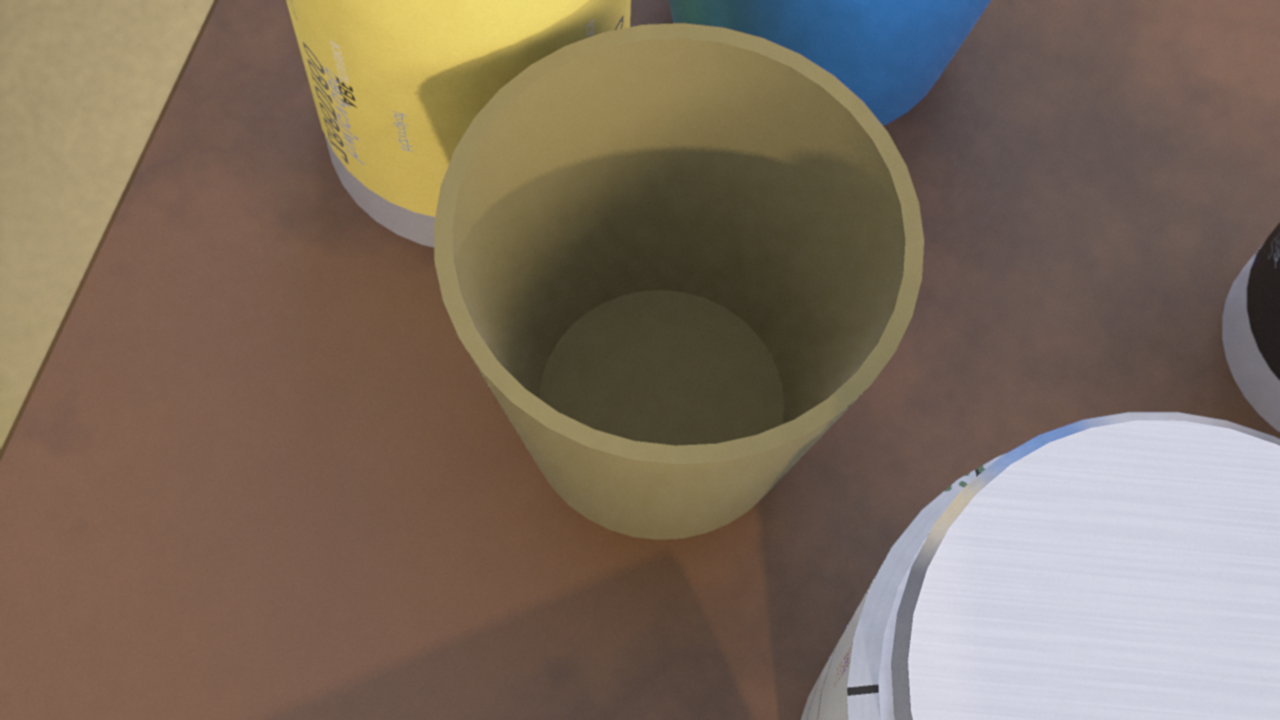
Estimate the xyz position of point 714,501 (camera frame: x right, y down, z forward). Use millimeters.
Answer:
(13, 25, 309)

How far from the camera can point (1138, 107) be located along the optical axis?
389mm

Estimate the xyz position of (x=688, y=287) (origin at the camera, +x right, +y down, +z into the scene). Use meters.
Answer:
(0.010, -0.015, 0.363)

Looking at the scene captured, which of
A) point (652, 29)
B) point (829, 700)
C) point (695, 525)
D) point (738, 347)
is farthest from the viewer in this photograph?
point (738, 347)

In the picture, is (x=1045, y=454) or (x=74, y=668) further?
(x=74, y=668)

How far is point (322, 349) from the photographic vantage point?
36.2cm

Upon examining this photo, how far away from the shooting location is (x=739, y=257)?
34.7cm

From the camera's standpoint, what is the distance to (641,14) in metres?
0.40

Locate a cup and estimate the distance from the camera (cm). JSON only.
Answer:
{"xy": [676, 267], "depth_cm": 35.7}

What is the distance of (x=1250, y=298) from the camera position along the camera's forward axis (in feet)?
1.16

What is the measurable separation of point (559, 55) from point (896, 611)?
0.11 meters

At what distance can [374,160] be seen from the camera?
0.34m

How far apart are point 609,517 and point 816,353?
1.97 inches

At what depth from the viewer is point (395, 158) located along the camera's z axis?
0.34 m

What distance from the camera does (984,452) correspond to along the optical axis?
14.06 inches

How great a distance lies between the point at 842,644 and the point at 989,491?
47 mm

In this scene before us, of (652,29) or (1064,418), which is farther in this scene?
(1064,418)

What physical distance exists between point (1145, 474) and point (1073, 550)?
0.052 ft
